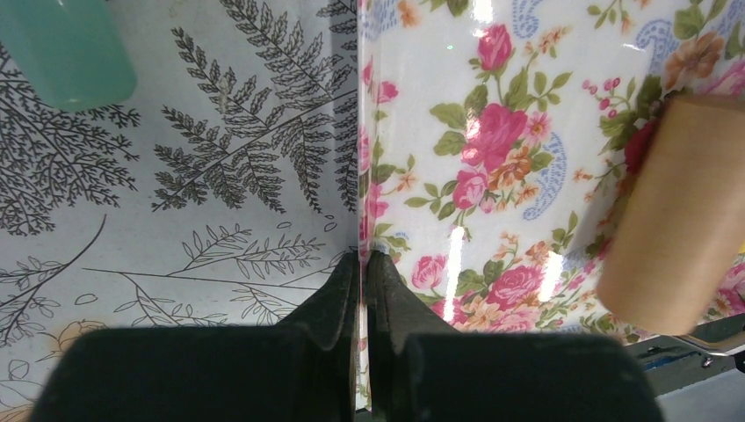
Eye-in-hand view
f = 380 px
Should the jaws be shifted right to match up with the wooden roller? yes
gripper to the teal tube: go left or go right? left
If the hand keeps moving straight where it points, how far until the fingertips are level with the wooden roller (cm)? approximately 0.6 centimetres
